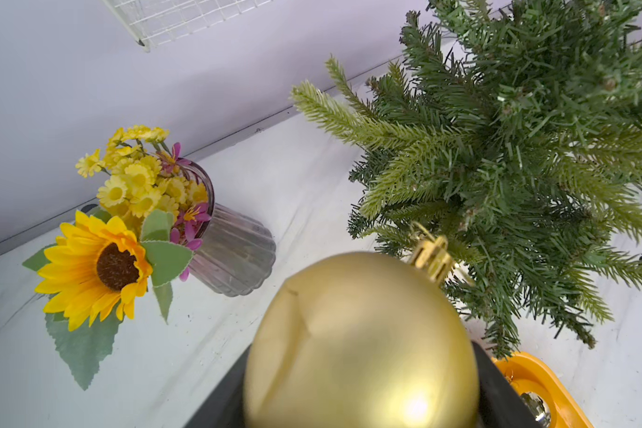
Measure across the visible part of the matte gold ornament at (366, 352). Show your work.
Actual size: about 5.0 cm
Edges: (250, 352), (473, 352)
Size in the image = 473 - 250 = 223 px
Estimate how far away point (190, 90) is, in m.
0.473
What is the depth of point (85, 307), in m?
0.220
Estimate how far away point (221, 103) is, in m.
0.520
